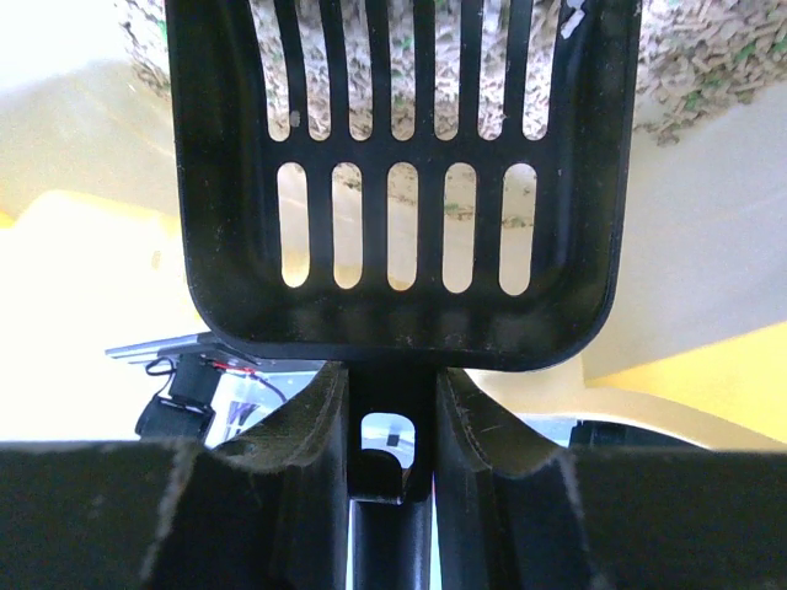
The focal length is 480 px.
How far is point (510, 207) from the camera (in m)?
0.228
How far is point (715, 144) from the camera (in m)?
0.172
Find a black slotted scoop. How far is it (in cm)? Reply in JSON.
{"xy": [485, 328], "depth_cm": 12.5}
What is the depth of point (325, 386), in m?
0.105
